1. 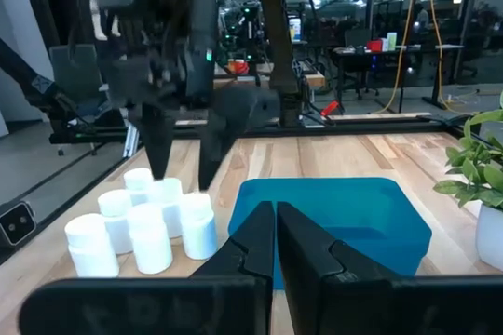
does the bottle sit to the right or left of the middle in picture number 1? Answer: left
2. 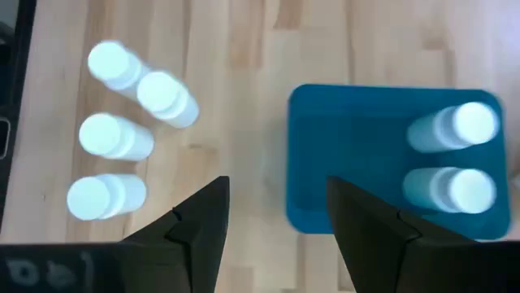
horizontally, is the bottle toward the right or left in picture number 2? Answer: right
